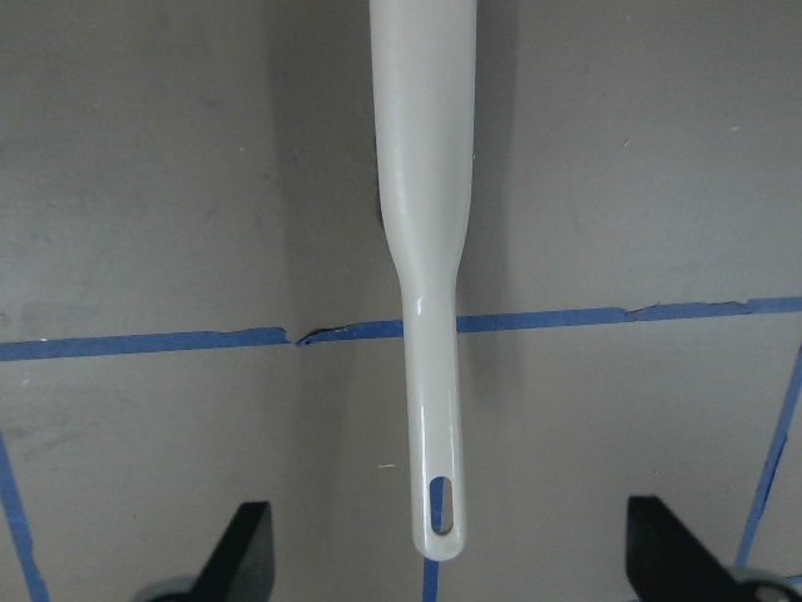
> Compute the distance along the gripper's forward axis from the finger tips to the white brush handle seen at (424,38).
72 mm
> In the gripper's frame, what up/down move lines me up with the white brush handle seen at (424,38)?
152 mm up
